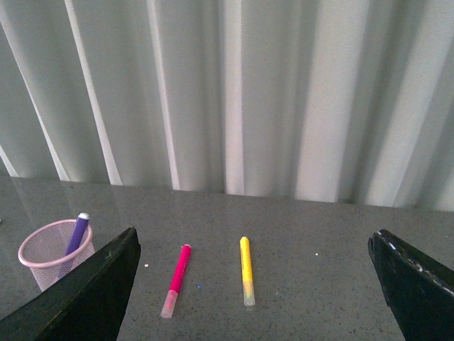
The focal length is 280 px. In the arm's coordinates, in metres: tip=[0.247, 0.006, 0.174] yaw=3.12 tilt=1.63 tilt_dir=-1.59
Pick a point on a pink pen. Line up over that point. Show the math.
Pink pen: at (174, 289)
Spot straight below the gripper: below the image
Gap right in the image ≈ -0.096 m
Gap up in the image ≈ 0.216 m
Image right, in the arm's axes = (cos(yaw), sin(yaw)) = (cos(3.12), sin(3.12)) = (-1.000, 0.022)
Image up, in the arm's axes = (-sin(yaw), cos(yaw)) = (-0.022, -1.000)
Move = gap right × image right + gap up × image up = -0.096 × (-1.000, 0.022) + 0.216 × (-0.022, -1.000) = (0.091, -0.218) m
Target = tip + move = (0.247, 0.006) + (0.091, -0.218) = (0.338, -0.212) m
Distance to move = √(0.091² + (-0.218)²) = 0.236 m
Lined up before moving (within 0.02 m)? 0.236 ≥ 0.02, so no
